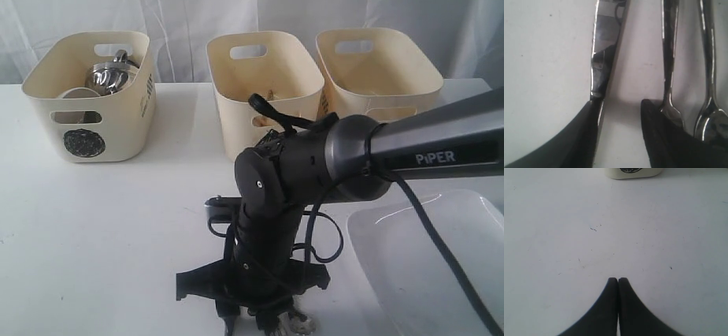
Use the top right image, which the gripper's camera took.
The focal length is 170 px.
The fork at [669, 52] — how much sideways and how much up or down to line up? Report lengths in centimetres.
3.3 centimeters right / 4.9 centimeters up.
